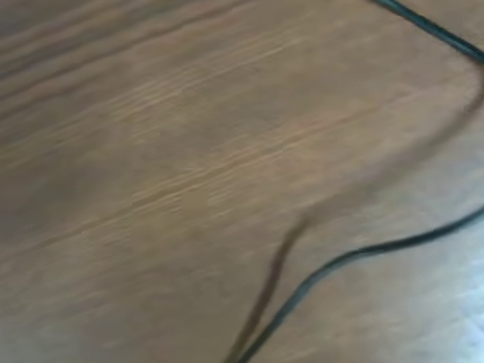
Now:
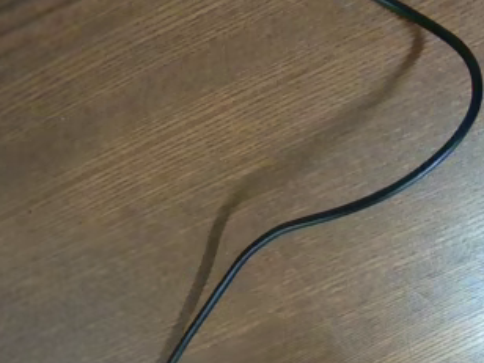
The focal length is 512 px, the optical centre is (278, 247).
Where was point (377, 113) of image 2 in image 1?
[444, 150]
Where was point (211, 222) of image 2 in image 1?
[276, 246]
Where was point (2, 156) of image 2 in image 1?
[82, 173]
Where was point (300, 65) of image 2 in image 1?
[373, 100]
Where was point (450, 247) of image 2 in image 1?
out of view
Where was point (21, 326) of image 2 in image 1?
[84, 337]
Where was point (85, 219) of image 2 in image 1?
[155, 237]
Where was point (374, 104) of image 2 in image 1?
[442, 141]
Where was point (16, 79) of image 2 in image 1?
[102, 102]
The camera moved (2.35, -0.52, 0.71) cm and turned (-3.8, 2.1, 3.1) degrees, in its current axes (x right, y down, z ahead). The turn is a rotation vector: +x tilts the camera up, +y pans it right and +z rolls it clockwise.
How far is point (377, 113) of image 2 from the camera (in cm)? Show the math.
In image 1: (444, 150)
Lens distortion: small
Corrected for the turn = (444, 150) rotated by (3.8, -2.1, -3.1) degrees = (419, 107)
Parallax in x = 419 − 377 = 42 px
Pixels from centre = 419 − 278 = 141 px
Depth = (focal length × move right − pixels from centre × move ahead) / parallax = (512 × 2.35 − 141 × 0.71) / 42 = (1203.2 − 100.11) / 42 = 1103.09 / 42 = 26.3 cm
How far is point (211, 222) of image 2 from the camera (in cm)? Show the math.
In image 1: (276, 246)
Lens distortion: small
Corrected for the turn = (276, 246) rotated by (3.8, -2.1, -3.1) degrees = (256, 213)
Parallax in x = 256 − 211 = 45 px
Pixels from centre = 256 − 278 = -22 px
Depth = (focal length × move right − pixels from centre × move ahead) / parallax = (512 × 2.35 − (-22) × 0.71) / 45 = (1203.2 − (-15.62)) / 45 = 1218.82 / 45 = 27.1 cm
